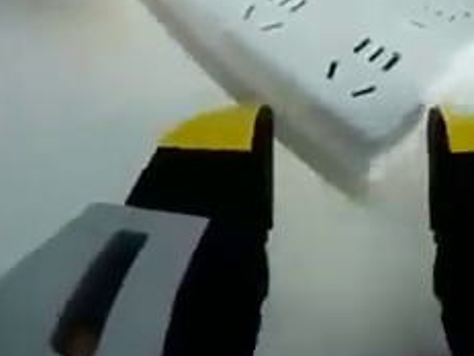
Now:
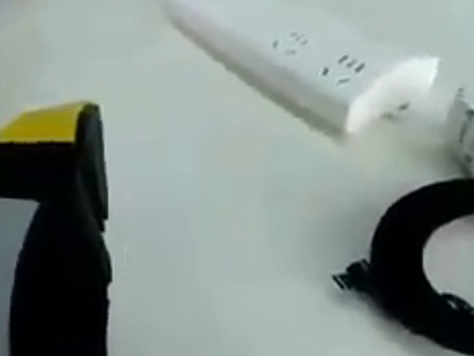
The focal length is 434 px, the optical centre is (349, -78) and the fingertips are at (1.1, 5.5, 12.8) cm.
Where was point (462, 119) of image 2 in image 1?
out of view
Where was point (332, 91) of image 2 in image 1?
[344, 107]
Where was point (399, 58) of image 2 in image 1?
[454, 41]
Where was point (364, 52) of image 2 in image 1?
[395, 29]
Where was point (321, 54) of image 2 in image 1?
[327, 35]
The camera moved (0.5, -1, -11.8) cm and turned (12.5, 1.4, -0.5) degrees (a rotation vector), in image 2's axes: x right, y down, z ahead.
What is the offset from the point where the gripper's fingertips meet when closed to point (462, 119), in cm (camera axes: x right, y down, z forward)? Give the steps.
Same point in image 1: out of view, so can't triangulate
Estimated depth ≈ 19.9 cm
Right of the camera ≈ 5.7 cm
Down from the camera ≈ 10.0 cm
From the fingertips = (right, down, depth) - fingertips = (5.7, 10.0, 19.9) - (1.1, 5.5, 12.8) = (4.6, 4.5, 7.1) cm
Between the fingers? no
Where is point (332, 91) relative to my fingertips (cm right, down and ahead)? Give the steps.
Same point in image 1: (344, 107)
Lens distortion: significant, but it mostly cancels in the depth
Corrected for the turn = (344, 107) rotated by (-12.5, -1.4, 0.5) degrees = (330, 233)
Disparity in y = 233 - 91 = 142 px
Pixels from centre = 233 - (-78) = 311 px
Depth = (focal length * move down - pixels from centre * move ahead) / disparity = (434 * (-1) - 311 * (-11.8)) / 142 = (-434 - (-3669.8)) / 142 = 3235.8 / 142 = 22.8 cm
Right of the camera ≈ -1.0 cm
Down from the camera ≈ 9.4 cm
From the fingertips = (right, down, depth) - fingertips = (-1.0, 9.4, 22.8) - (1.1, 5.5, 12.8) = (-2.1, 3.9, 10.0) cm
Between the fingers? no
